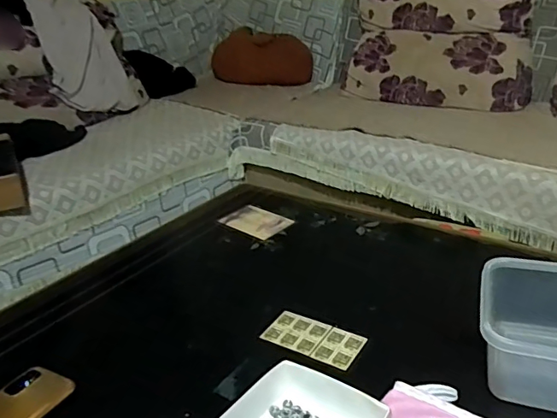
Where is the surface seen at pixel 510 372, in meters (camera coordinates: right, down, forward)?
(0.253, 0.177, 0.512)

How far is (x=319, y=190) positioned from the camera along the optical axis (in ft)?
5.114

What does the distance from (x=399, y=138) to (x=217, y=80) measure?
3.118ft

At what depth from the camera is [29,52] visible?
1314 millimetres

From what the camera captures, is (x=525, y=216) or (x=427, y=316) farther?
(x=525, y=216)

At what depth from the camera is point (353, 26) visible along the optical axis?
6.544 ft

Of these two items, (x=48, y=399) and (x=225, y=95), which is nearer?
(x=48, y=399)

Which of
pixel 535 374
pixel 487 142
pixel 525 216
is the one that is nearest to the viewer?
pixel 535 374

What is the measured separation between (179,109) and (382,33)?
2.576 feet

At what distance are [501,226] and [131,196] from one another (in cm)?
98.2

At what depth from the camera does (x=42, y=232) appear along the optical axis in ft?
3.851

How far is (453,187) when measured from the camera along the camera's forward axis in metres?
1.268

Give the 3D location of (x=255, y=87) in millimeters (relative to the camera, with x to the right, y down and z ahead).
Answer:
(-87, -495, 1989)

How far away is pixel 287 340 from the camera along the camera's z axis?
2.047 ft

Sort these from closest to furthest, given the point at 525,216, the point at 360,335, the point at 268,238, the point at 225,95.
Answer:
1. the point at 360,335
2. the point at 268,238
3. the point at 525,216
4. the point at 225,95

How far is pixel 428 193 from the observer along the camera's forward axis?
1312 millimetres

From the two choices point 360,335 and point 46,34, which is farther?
point 46,34

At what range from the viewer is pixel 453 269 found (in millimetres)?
708

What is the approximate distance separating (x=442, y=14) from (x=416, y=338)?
1389mm

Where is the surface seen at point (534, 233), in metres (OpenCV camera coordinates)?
(0.647, 0.062, 1.169)

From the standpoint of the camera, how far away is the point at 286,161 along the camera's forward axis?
1551 millimetres

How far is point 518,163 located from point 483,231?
0.634ft

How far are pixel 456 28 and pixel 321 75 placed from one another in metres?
0.609
